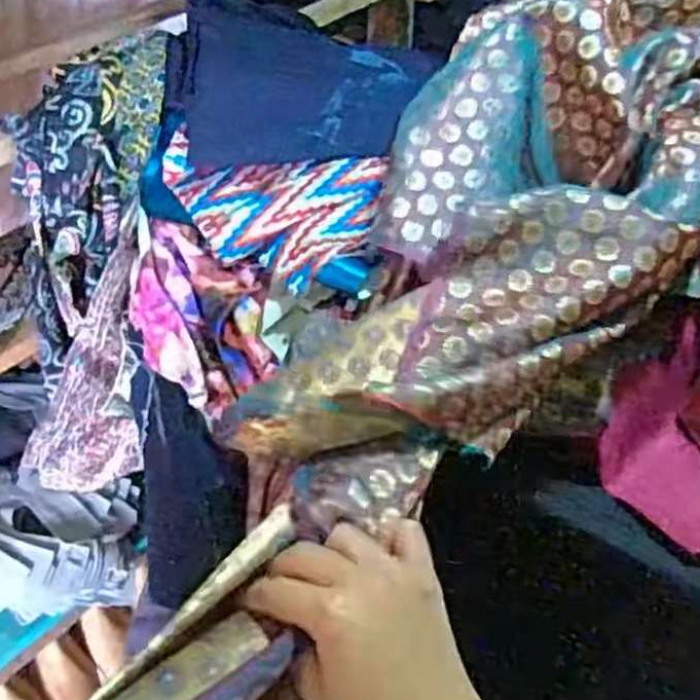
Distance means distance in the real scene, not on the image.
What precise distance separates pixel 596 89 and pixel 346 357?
0.922 ft

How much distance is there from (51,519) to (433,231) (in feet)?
1.769

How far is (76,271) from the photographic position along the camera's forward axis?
638 mm

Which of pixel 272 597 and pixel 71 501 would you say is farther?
pixel 71 501

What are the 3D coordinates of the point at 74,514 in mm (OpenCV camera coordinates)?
(-307, 180, 835)

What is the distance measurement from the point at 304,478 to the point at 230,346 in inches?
6.85

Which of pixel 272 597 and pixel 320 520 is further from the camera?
pixel 320 520

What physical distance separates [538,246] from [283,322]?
205mm

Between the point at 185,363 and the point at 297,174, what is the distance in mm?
179

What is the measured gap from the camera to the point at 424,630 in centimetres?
38.2

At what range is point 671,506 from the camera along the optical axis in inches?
24.03

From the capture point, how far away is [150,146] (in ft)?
2.180

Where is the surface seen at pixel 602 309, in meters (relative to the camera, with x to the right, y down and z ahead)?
(0.164, -0.029, 0.525)

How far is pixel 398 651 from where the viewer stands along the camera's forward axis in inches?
14.71

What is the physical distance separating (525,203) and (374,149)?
0.502 feet

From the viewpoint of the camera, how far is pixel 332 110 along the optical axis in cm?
62.4

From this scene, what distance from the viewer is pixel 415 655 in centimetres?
37.7

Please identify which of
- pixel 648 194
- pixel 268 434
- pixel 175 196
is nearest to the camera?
pixel 268 434

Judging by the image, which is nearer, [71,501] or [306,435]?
[306,435]

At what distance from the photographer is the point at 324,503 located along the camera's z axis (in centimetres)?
44.0

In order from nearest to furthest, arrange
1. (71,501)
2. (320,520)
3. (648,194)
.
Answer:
(320,520) < (648,194) < (71,501)

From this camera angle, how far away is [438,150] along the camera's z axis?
57.9 cm

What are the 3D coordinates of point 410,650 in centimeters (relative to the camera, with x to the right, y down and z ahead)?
(2.6, 13.9, 37.6)
